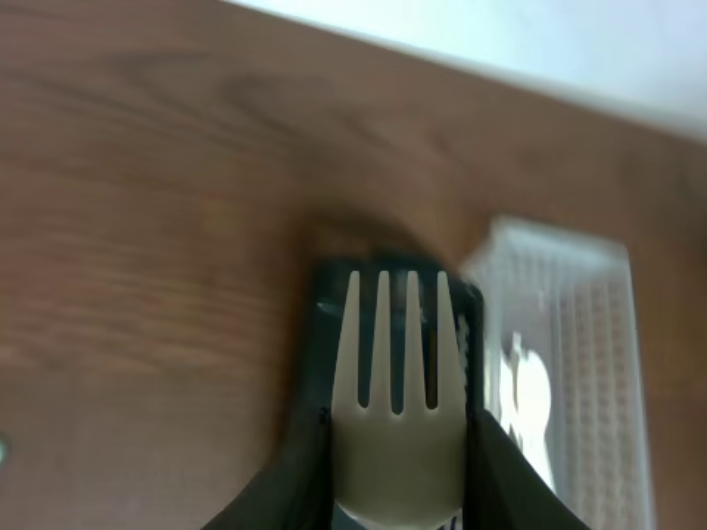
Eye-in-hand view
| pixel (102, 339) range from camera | 34.8 cm |
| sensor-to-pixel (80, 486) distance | 31.8 cm |
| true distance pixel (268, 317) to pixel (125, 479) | 14.2 cm |
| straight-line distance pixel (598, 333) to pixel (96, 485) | 38.8 cm |
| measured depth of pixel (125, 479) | 32.5 cm |
